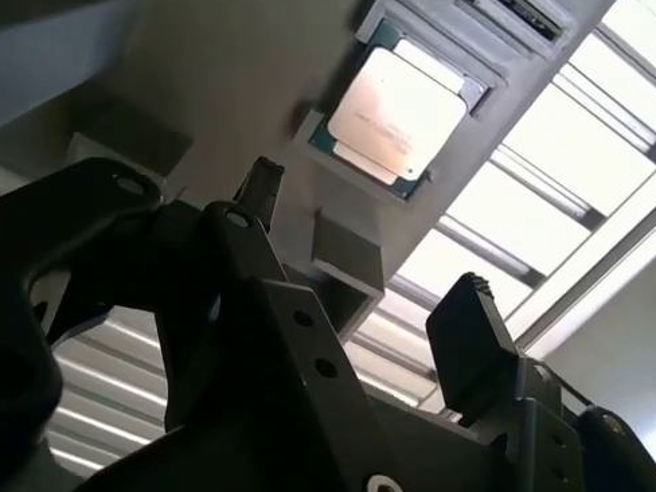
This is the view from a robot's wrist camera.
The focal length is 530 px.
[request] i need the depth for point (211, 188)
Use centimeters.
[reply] 23.2 cm.
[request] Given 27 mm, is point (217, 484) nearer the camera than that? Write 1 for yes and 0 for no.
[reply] 0
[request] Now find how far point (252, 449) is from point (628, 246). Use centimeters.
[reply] 23.7 cm.
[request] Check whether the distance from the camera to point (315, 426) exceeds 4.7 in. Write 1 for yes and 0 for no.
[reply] 0
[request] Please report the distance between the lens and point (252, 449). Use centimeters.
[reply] 7.2 cm.
